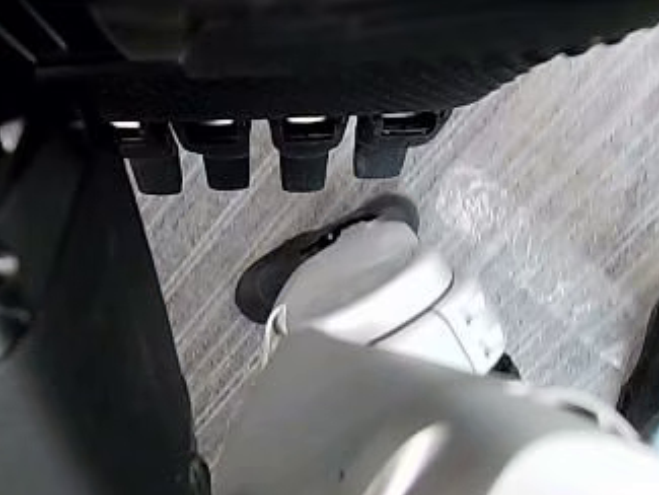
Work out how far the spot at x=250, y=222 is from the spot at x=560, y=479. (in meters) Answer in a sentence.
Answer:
distance from the spot at x=250, y=222 to the spot at x=560, y=479 is roughly 0.563 m
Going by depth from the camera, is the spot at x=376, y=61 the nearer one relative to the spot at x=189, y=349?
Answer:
Yes
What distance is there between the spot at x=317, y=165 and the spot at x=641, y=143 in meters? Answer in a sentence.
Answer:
In the real scene, the spot at x=317, y=165 and the spot at x=641, y=143 are separated by 0.585 m, point to point.
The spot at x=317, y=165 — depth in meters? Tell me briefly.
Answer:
The spot at x=317, y=165 sits 0.132 m from the camera.
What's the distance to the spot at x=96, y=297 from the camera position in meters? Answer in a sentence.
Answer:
The z-distance from the camera to the spot at x=96, y=297 is 0.060 m.
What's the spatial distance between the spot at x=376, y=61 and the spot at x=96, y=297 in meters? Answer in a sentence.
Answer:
The distance from the spot at x=376, y=61 to the spot at x=96, y=297 is 0.037 m.
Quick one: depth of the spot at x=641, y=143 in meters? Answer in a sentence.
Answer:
In this image, the depth of the spot at x=641, y=143 is roughly 0.633 m.
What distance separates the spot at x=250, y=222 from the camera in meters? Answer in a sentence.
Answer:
The spot at x=250, y=222 has a depth from the camera of 0.635 m.
